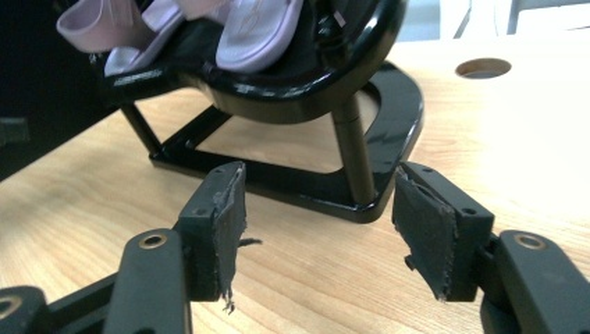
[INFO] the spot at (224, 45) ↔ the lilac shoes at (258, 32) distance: 0.026 meters
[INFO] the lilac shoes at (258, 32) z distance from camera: 0.172 meters
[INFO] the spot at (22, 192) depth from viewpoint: 0.390 meters
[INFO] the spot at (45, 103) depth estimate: 0.797 meters
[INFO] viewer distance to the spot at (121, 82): 0.241 meters
